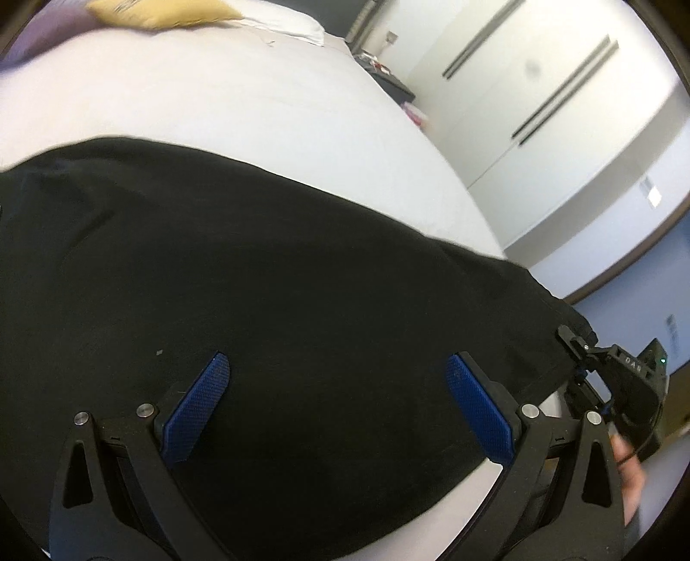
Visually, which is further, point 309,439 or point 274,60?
point 274,60

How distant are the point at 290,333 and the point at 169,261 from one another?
0.095 meters

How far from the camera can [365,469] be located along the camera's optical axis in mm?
146

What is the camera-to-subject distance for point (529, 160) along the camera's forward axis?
1.089m

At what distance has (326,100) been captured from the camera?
16.80 inches

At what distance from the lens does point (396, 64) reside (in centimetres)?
163.4

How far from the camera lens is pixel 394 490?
0.144 metres

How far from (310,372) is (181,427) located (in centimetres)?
10.0

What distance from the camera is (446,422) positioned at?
0.594ft

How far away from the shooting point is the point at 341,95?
19.50 inches

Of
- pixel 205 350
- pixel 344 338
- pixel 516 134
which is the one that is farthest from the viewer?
pixel 516 134

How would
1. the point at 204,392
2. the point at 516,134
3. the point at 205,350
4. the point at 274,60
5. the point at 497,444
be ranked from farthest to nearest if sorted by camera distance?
the point at 516,134
the point at 274,60
the point at 205,350
the point at 204,392
the point at 497,444

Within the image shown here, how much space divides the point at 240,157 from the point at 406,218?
8.42 inches

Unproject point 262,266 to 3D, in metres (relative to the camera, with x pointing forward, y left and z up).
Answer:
(0.182, 0.053, 0.012)

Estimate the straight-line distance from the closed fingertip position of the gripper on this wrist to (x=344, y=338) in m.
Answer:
0.058

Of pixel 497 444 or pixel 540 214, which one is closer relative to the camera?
pixel 497 444

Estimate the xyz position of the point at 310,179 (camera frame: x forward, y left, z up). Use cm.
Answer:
(26.6, 2.9, 11.0)

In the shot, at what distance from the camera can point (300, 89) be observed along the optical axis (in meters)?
0.403

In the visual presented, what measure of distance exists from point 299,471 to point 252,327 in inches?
3.68

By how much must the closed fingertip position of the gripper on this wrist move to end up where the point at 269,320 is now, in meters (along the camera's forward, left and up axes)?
(0.037, 0.044, 0.011)

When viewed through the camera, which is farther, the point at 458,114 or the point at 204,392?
the point at 458,114

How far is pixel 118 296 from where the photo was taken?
12.3cm

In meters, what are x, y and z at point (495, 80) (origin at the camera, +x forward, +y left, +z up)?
(1.100, -0.999, 1.298)

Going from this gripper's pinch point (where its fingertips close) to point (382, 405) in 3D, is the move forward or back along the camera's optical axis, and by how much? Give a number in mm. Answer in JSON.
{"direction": "forward", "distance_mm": 45}

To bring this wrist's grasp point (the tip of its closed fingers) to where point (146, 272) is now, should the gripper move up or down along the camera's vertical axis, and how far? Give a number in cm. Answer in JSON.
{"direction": "up", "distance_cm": 4.2}

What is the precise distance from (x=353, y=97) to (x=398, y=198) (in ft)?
1.242

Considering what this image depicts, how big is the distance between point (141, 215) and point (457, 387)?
0.229m
